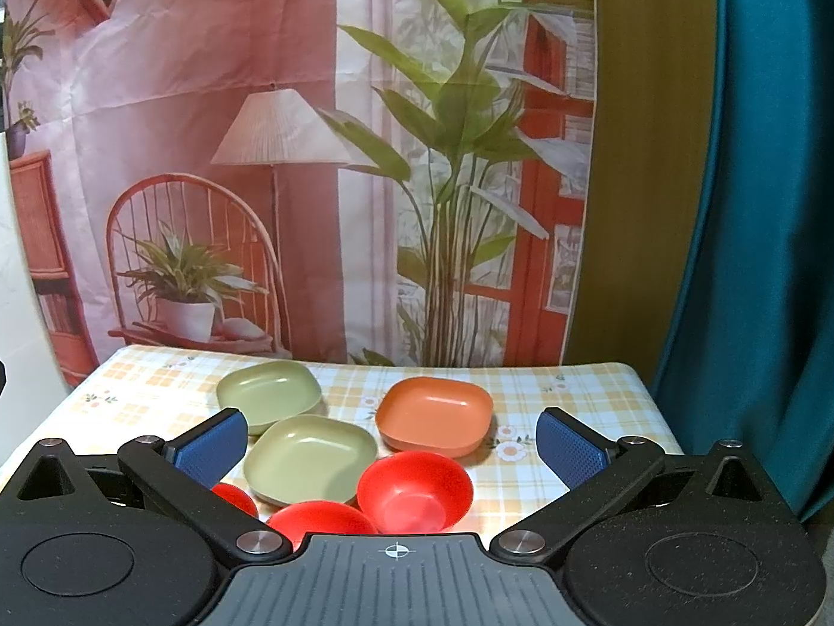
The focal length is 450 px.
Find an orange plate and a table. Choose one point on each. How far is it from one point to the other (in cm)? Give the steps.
Orange plate: at (435, 415), depth ≈ 59.8 cm
Table: at (580, 397), depth ≈ 62.4 cm
Difference across the image ≈ 22.5 cm
Depth difference = 62.4 − 59.8 = 2.6 cm
Distance = √(difference across the image² + depth difference²) = √(22.5² + 2.6²) = 22.6 cm
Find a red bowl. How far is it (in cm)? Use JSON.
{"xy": [416, 493], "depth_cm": 46.5}
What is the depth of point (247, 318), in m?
0.816
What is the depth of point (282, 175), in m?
0.686
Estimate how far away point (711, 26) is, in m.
0.479
